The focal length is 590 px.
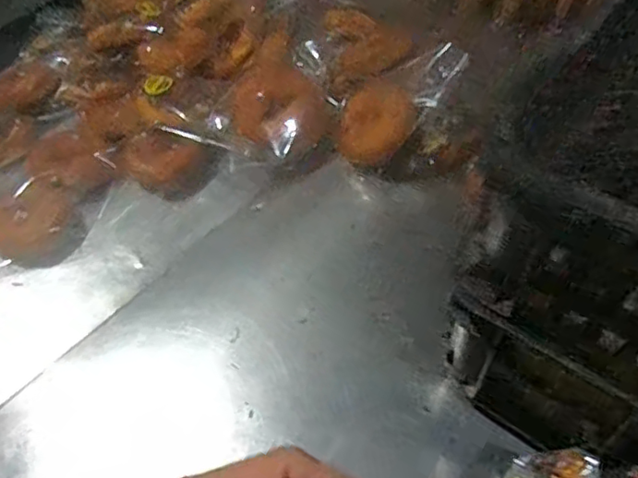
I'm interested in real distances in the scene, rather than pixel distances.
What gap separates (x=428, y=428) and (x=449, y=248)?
178 millimetres

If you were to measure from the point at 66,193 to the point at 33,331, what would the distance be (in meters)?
0.170

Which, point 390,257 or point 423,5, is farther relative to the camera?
point 423,5

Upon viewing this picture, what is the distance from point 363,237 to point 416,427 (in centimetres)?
21.2

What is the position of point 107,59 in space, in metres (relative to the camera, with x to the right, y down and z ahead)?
(-0.274, -0.232, 0.761)

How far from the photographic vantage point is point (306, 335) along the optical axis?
588 millimetres

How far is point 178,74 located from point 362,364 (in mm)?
421

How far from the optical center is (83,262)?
647 mm

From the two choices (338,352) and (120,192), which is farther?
(120,192)

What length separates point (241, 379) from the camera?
568 mm

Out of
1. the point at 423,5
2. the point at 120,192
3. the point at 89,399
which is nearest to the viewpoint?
the point at 89,399

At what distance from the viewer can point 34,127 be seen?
74.9cm

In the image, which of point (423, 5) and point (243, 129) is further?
point (423, 5)

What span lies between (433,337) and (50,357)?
373 millimetres

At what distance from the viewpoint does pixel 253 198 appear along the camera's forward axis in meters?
0.720

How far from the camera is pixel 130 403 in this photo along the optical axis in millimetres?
548

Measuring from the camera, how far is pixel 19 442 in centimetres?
52.4

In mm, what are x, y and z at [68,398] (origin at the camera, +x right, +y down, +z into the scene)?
(-236, 150, 551)

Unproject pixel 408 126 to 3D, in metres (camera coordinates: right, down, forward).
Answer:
(0.102, -0.128, 0.686)

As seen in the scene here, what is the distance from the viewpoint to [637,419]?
0.486 m

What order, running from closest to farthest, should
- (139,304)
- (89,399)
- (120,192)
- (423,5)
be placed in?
1. (89,399)
2. (139,304)
3. (120,192)
4. (423,5)

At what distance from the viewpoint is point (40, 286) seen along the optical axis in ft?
2.062

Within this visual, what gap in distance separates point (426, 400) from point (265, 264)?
0.220 meters
